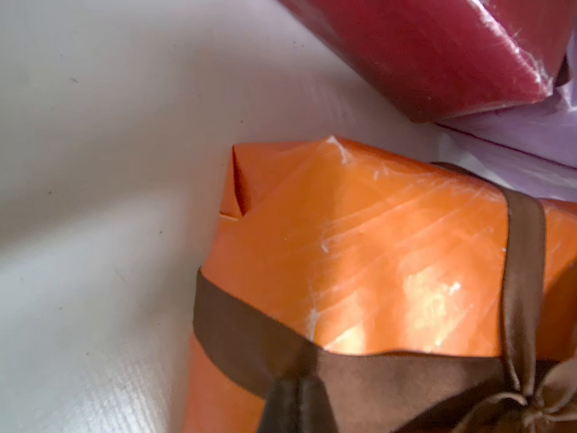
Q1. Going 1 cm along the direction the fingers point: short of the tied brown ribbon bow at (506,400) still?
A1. yes

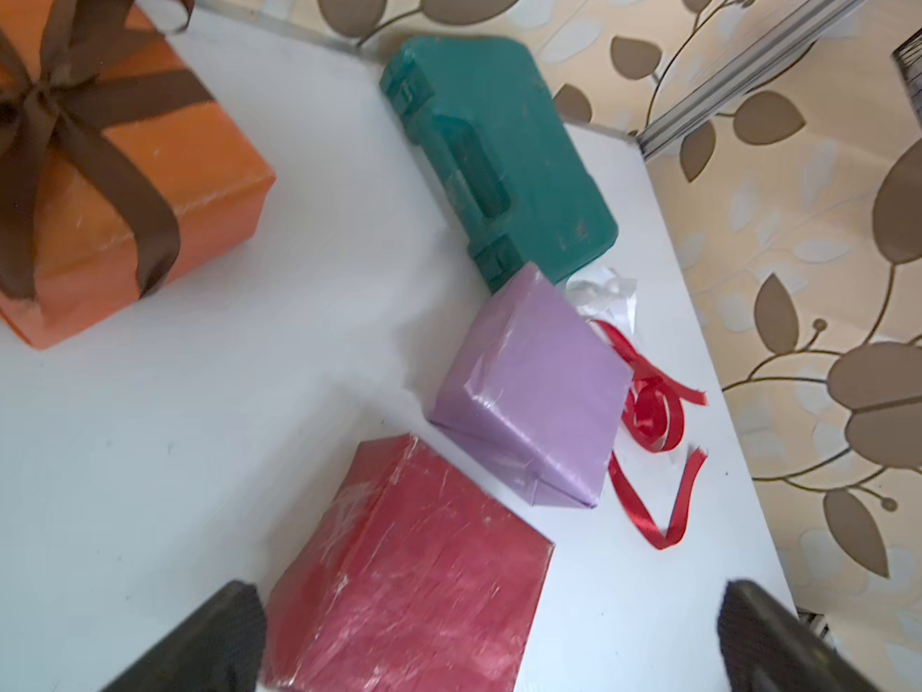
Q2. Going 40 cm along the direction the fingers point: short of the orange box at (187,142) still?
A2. no

